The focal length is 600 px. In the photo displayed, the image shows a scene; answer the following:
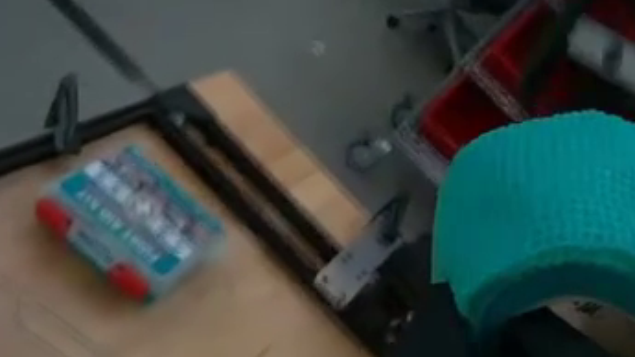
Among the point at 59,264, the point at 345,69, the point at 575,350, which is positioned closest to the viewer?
the point at 575,350

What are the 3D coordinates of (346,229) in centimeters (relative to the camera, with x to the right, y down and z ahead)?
(4.3, 7.0, 82.9)

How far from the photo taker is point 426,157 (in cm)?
206.8

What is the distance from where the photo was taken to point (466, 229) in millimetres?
98

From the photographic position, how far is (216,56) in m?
2.17

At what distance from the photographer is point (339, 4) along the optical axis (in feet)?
9.46

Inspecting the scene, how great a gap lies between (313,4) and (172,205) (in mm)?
2257

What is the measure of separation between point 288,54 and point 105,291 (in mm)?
1893

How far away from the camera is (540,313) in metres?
0.08

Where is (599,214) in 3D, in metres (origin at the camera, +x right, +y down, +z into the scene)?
(0.042, 0.005, 0.084)

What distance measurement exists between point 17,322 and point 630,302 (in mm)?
571

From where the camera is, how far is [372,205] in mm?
2085

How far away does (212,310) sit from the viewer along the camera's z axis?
2.152 ft

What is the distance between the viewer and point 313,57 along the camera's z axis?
2495 mm

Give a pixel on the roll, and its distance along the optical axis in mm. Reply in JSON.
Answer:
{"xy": [589, 249], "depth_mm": 80}

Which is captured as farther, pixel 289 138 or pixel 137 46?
pixel 137 46

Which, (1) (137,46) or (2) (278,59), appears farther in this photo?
(2) (278,59)

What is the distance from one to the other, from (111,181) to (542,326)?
23.55 inches
